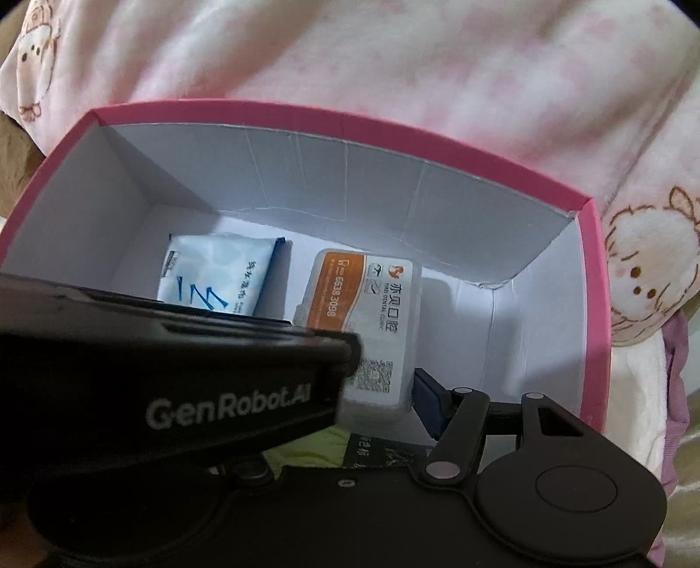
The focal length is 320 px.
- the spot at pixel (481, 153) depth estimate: 5 in
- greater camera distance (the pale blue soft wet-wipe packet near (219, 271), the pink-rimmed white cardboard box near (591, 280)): The pale blue soft wet-wipe packet
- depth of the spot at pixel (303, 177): 7 in
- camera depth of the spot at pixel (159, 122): 6 in
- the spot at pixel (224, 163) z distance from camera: 7 in
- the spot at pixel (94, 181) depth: 7 in
